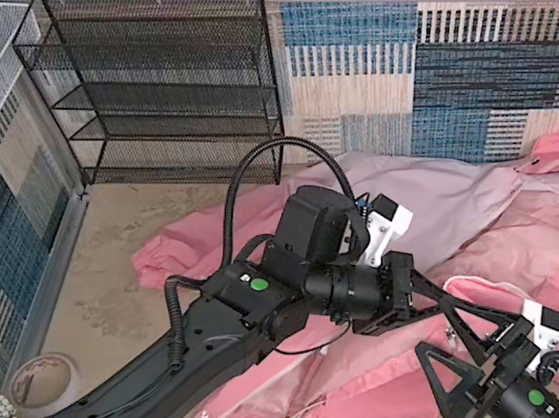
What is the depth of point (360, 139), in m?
1.22
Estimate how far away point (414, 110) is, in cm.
117.3
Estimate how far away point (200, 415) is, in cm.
88.0
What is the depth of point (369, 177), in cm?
113.9
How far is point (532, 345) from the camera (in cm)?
62.7
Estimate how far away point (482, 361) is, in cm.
58.9
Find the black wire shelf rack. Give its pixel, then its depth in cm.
(145, 83), 111.9 cm
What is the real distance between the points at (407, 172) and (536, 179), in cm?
22.2
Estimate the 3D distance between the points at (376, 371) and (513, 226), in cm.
39.2
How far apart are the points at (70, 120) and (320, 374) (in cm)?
67.2
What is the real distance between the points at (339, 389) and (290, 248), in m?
0.30
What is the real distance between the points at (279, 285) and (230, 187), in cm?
17.3
